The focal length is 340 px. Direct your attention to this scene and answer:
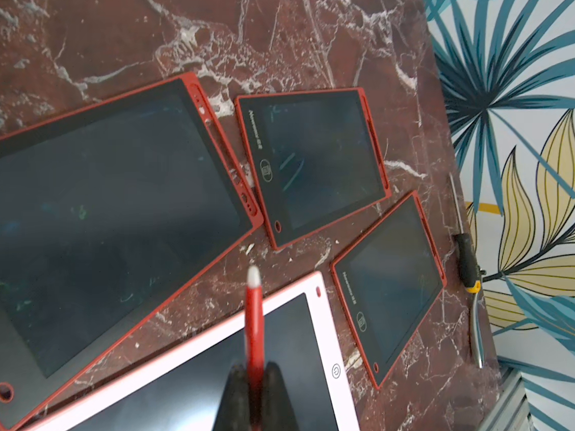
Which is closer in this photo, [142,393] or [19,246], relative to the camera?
[19,246]

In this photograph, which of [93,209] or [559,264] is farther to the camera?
[559,264]

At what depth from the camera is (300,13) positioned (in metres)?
0.401

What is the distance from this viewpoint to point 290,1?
1.288 feet

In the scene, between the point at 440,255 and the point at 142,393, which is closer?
the point at 142,393

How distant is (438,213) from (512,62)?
30.3cm

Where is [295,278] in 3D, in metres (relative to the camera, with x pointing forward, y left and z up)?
(0.350, -0.007, -0.057)

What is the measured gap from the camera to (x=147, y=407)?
0.773 ft

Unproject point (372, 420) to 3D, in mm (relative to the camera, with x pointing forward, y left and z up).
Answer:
(404, -90, -206)

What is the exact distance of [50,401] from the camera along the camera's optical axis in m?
0.197

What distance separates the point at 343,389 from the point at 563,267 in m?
0.491

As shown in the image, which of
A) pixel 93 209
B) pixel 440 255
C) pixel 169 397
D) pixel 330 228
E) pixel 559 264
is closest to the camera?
pixel 93 209

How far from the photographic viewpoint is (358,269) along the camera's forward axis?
0.413 m

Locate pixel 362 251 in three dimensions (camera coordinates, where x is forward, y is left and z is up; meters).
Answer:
(0.424, -0.086, -0.039)

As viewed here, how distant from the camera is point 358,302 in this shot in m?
0.405

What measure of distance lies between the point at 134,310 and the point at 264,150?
0.580 ft

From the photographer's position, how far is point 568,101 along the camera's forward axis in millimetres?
591

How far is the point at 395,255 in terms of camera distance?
470 mm

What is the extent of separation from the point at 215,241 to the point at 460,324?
17.91 inches

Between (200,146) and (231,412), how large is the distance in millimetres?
236

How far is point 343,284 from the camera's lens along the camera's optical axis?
0.392 metres

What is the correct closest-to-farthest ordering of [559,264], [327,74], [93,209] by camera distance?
[93,209] < [327,74] < [559,264]

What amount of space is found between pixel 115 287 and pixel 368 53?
1.471 feet
